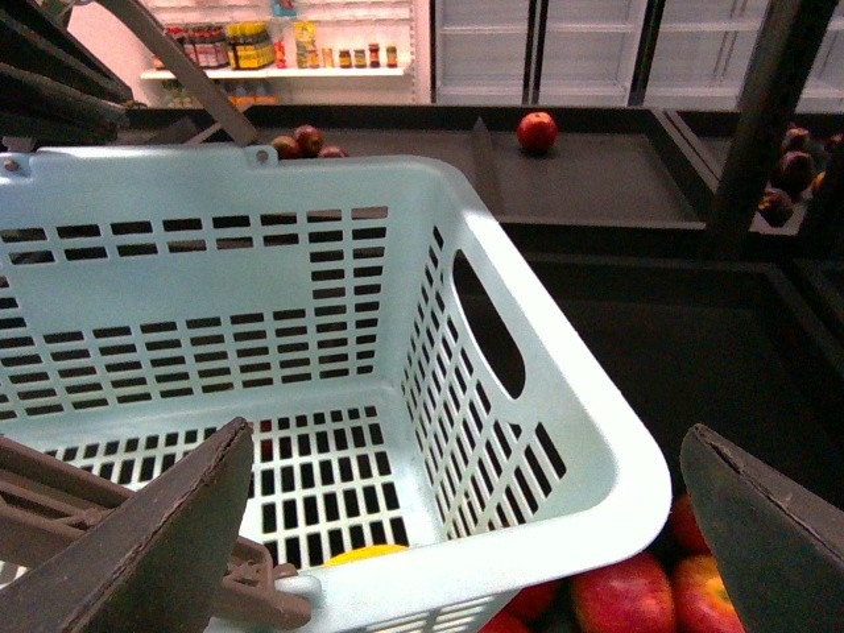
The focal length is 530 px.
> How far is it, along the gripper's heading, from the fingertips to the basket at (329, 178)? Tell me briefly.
Estimated 10.4in.
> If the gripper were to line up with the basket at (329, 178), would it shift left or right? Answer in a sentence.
It's left for the basket at (329, 178).
